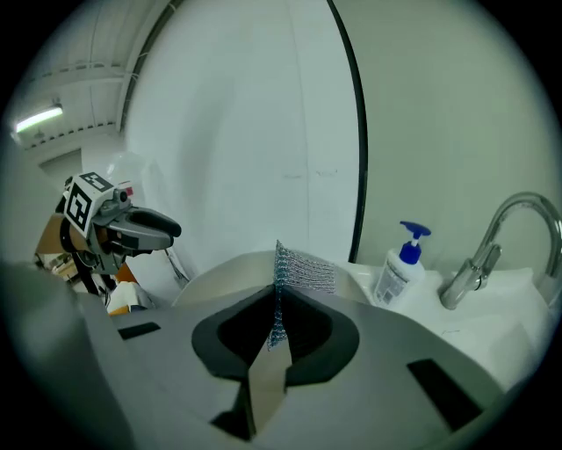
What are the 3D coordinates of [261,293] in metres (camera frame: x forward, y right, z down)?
(0.094, -0.015, 0.054)

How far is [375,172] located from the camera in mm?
201

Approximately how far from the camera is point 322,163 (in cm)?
22.7

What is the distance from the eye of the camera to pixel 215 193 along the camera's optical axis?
408mm

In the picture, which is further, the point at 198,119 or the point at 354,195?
the point at 198,119

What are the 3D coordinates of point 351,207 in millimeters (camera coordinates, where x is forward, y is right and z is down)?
(230, 131, -28)

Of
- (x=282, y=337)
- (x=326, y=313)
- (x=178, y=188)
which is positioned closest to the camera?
(x=326, y=313)

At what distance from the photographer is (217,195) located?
0.407 m

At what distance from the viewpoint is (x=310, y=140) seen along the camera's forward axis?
0.728 ft

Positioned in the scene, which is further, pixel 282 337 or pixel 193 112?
pixel 193 112

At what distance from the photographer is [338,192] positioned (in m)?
0.232

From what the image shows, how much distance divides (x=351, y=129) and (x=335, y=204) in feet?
0.451

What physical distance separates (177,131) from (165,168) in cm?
27.5

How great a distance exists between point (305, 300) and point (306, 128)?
0.268m

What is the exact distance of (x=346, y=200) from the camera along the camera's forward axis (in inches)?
9.07

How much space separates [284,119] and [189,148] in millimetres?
409

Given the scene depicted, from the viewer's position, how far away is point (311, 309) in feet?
0.228

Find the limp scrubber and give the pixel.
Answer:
[306, 271]
